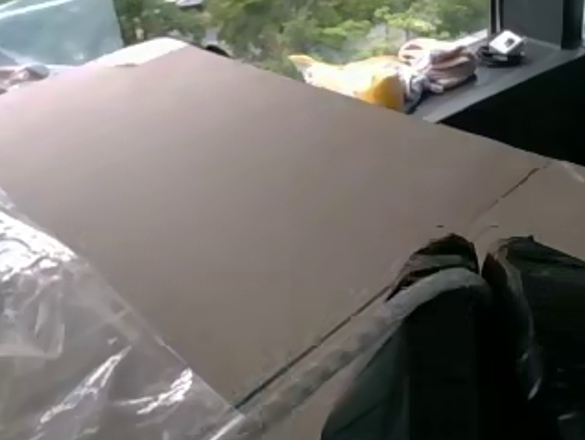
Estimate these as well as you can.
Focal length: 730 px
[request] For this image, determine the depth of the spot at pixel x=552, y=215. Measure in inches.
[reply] It's roughly 13.8 inches from the lens.
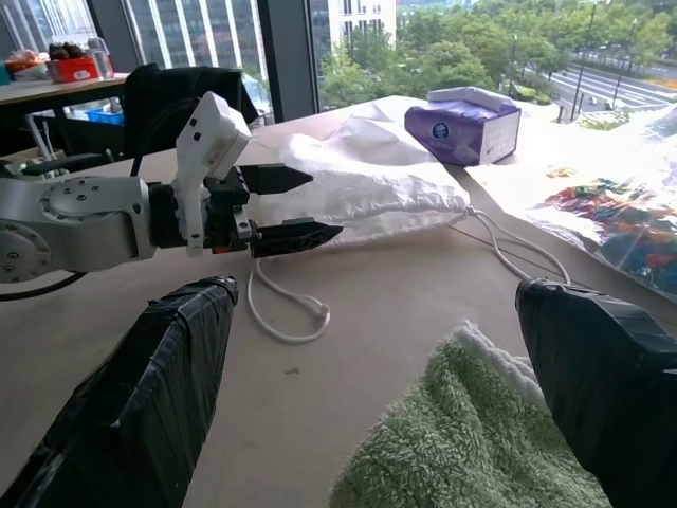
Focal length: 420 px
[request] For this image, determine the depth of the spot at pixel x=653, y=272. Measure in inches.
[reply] It's roughly 10.6 inches from the lens.
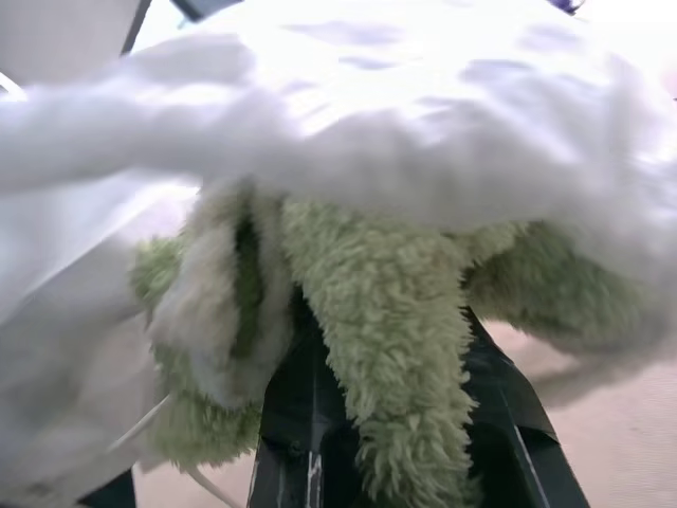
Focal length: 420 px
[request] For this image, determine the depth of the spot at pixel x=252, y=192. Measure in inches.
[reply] It's roughly 3.0 inches from the lens.
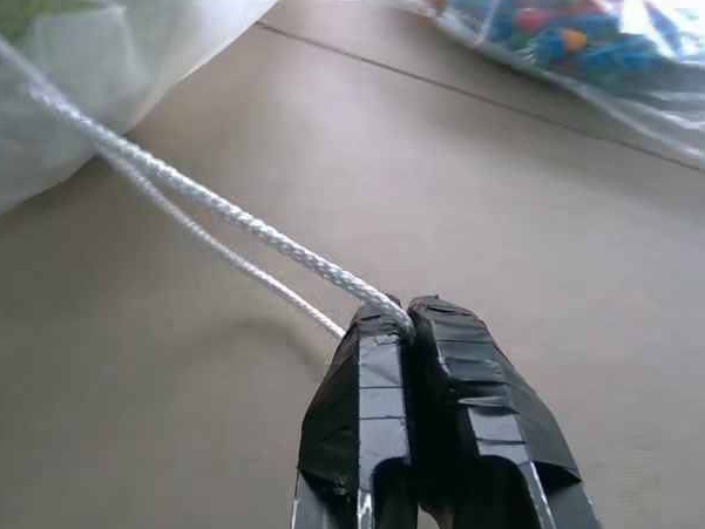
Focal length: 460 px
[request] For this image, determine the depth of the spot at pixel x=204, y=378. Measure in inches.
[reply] It's roughly 4.8 inches from the lens.
